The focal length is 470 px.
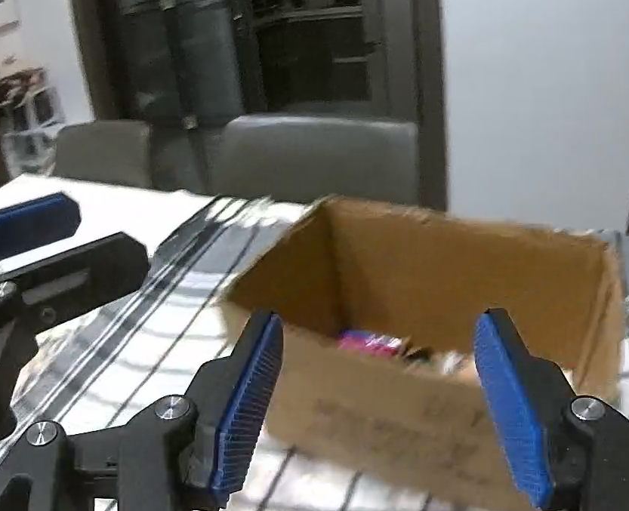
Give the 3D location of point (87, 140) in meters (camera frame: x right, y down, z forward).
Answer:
(-0.518, -0.239, 0.935)

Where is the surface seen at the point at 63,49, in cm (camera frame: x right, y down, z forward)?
(-120.0, -89.1, 178.0)

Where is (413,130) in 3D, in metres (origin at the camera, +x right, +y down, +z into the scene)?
(0.142, -0.179, 0.645)

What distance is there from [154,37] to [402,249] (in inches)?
68.76

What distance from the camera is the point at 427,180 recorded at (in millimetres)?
1438

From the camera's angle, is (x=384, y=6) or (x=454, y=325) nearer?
(x=454, y=325)

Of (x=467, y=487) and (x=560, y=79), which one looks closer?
(x=467, y=487)

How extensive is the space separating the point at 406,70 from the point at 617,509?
4.828ft

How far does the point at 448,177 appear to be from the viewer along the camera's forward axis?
139.7 centimetres

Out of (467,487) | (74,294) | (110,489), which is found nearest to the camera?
(110,489)

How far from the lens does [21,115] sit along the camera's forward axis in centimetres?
185.1

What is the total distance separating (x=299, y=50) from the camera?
3.38 metres

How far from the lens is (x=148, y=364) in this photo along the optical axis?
18.16 inches

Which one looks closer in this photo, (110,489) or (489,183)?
(110,489)

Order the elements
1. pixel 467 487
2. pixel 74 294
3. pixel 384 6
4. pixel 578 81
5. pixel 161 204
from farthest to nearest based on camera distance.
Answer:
pixel 384 6 → pixel 578 81 → pixel 161 204 → pixel 467 487 → pixel 74 294

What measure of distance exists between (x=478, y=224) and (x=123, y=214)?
2.103ft

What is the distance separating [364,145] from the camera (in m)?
0.68

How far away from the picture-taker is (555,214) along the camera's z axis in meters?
1.31

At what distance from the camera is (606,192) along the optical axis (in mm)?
1192

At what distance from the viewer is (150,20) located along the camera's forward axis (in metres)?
1.64

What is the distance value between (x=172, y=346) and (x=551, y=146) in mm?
1169

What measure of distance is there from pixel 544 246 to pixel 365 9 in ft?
4.60

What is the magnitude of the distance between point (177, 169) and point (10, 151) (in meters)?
0.96
